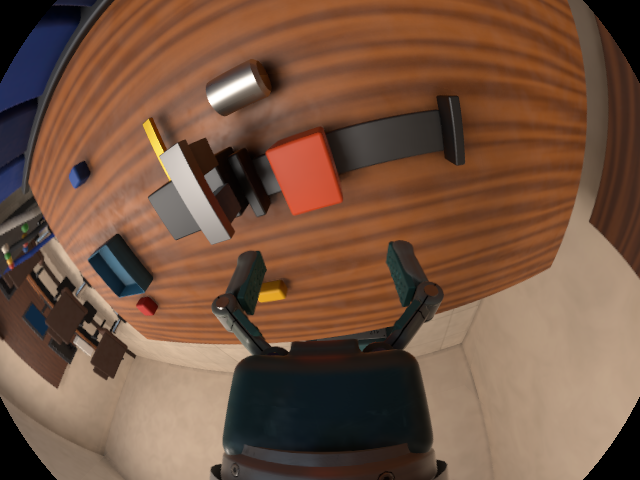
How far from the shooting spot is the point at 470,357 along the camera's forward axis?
2.088 m

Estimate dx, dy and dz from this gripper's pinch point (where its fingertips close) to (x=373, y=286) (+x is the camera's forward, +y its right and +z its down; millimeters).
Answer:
(282, 101, 82)

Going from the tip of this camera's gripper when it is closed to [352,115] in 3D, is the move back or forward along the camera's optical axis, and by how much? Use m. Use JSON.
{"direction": "forward", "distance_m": 0.107}

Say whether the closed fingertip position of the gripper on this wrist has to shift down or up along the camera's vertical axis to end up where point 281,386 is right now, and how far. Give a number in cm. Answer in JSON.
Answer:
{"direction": "down", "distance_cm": 3.0}

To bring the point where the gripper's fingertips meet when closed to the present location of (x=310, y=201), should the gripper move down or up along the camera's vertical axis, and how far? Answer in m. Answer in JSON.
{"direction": "up", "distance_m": 0.050}

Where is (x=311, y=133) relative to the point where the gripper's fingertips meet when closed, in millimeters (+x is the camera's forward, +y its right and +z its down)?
(70, -11, -111)

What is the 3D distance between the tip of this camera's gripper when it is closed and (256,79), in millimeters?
185

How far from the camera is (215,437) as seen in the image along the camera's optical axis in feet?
7.047

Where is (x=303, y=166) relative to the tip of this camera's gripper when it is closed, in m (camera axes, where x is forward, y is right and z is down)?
(0.083, -0.019, -0.081)

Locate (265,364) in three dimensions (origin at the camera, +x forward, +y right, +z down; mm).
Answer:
(53, -16, 36)

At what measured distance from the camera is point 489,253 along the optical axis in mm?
350

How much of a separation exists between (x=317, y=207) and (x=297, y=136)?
3.13 inches

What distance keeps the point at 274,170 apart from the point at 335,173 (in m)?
0.062

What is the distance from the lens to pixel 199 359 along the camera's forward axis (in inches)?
117.61

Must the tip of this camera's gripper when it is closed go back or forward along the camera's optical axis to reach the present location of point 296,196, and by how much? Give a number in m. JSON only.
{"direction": "forward", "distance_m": 0.103}

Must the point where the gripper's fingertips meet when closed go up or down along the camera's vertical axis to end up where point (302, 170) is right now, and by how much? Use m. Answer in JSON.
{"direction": "up", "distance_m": 0.078}

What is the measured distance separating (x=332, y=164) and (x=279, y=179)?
0.056 meters

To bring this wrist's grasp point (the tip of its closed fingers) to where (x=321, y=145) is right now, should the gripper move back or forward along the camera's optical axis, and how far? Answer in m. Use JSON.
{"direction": "forward", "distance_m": 0.070}

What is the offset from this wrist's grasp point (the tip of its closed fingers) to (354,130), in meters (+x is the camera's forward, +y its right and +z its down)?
(0.110, 0.038, -0.138)

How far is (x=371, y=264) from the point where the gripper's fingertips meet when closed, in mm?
265
